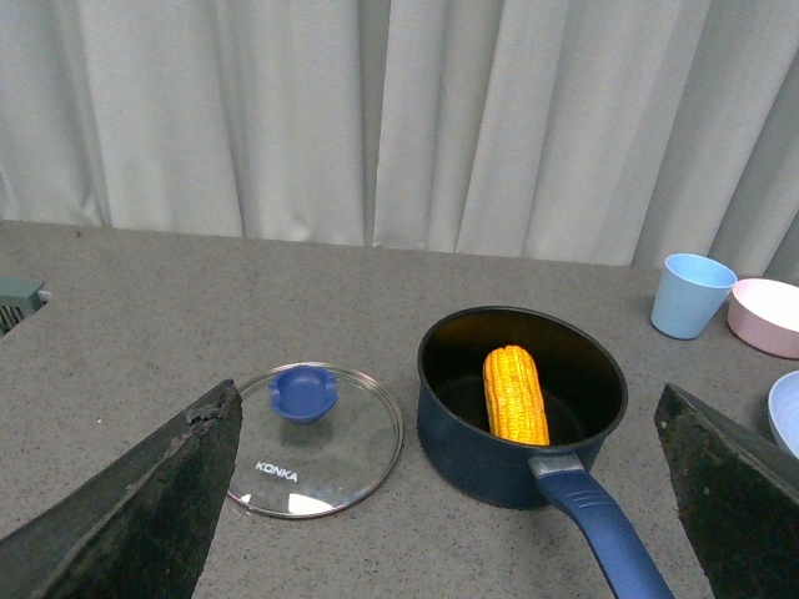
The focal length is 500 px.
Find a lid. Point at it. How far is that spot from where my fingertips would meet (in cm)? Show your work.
Where the fingertips would meet: pixel (449, 398), depth: about 10.2 cm
Lid: pixel (320, 442), depth: about 43.1 cm
Forward = object depth - fingertip depth = 43.1 - 10.2 = 32.9 cm
Right of the fingertips: about -7.8 cm
Down from the fingertips: about 9.8 cm
Straight-line distance = sqrt(forward^2 + right^2 + down^2) = sqrt(32.9^2 + (-7.8)^2 + 9.8^2) = 35.2 cm
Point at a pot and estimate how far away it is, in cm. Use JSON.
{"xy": [503, 473], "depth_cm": 36.0}
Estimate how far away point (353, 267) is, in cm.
69.1
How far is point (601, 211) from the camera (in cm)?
69.6
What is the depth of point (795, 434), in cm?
46.7
